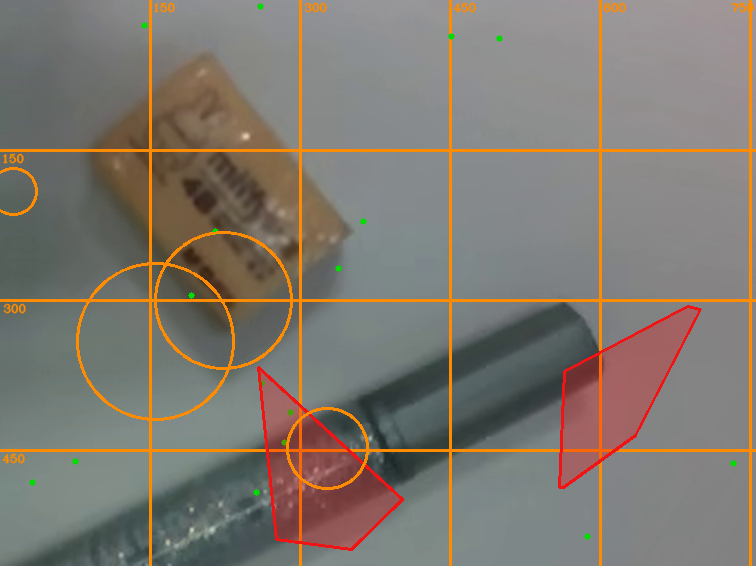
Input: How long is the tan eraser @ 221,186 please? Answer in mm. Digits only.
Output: 32
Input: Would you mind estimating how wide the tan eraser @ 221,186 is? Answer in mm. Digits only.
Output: 22
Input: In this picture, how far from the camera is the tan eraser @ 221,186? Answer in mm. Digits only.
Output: 184
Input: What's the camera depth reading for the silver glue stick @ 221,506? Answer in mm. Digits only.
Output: 190
